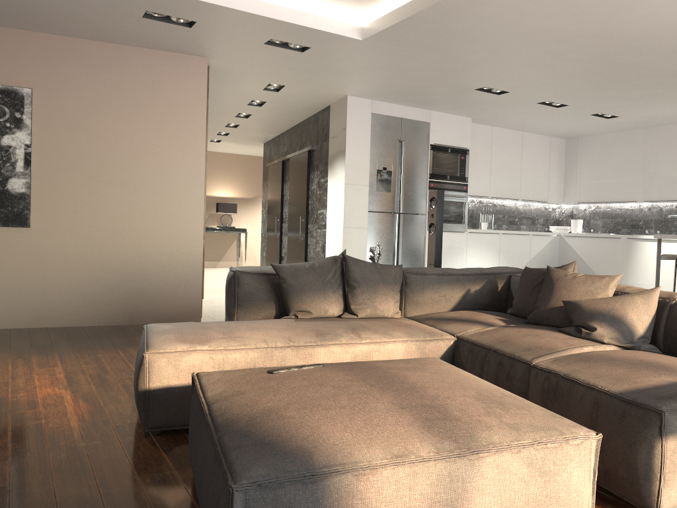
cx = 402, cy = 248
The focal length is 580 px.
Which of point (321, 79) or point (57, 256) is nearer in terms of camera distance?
point (57, 256)

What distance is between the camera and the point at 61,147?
500cm

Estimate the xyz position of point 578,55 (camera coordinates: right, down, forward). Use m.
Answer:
(1.51, -1.65, 4.98)

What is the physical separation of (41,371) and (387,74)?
394cm

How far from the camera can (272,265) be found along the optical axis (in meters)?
3.35

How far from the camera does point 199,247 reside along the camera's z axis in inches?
217

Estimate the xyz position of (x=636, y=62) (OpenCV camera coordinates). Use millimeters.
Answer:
(2063, -1636, 5125)

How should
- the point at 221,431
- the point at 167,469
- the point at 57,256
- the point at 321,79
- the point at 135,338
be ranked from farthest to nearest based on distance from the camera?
the point at 321,79, the point at 57,256, the point at 135,338, the point at 167,469, the point at 221,431

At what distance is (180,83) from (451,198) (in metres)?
3.67

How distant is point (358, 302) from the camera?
3383mm

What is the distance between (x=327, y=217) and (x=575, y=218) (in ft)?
14.3

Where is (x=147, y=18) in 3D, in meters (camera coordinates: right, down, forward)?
(-1.96, -1.76, 4.47)

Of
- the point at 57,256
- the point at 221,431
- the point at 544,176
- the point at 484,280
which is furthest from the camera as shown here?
the point at 544,176

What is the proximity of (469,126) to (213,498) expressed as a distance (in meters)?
6.94

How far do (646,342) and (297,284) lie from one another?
1.87 meters

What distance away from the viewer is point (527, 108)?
23.4ft

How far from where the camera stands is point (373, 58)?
5.29 meters

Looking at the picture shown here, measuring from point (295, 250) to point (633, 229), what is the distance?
5007 millimetres

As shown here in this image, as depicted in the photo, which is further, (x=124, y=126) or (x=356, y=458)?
(x=124, y=126)

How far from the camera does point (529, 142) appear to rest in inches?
348

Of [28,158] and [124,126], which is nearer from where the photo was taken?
[28,158]

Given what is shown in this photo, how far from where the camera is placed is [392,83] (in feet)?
20.3

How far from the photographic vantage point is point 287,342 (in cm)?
278
